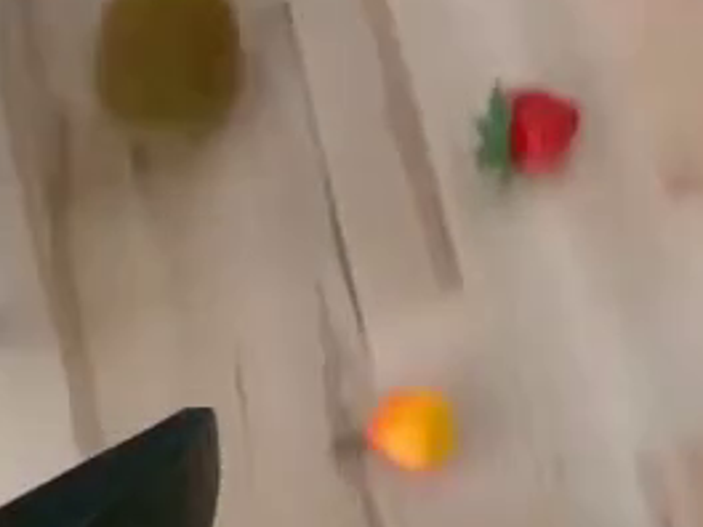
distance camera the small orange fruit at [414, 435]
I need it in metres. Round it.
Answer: Close to 0.31m.
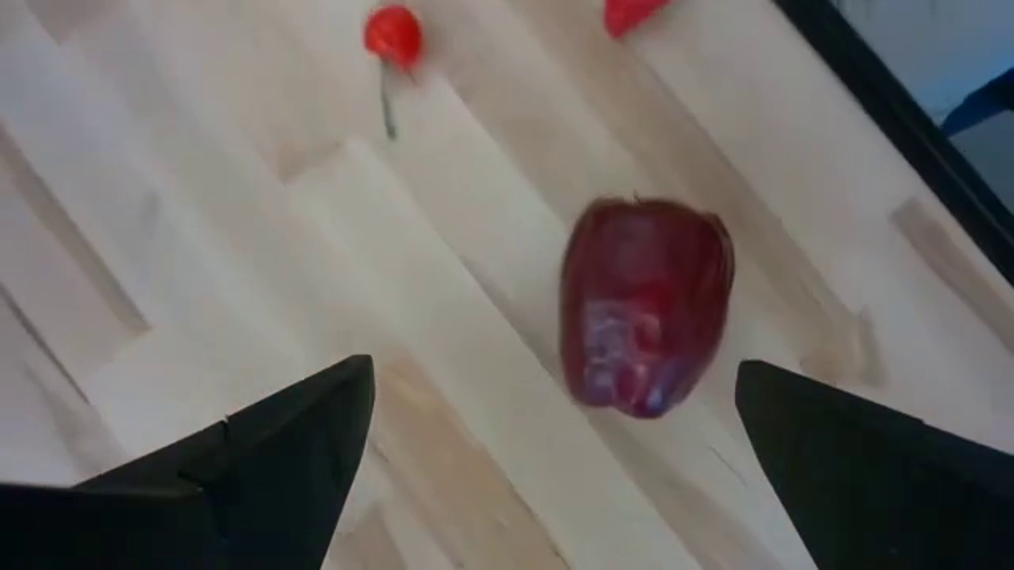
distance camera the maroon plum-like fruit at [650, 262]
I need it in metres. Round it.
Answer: Close to 0.17m.
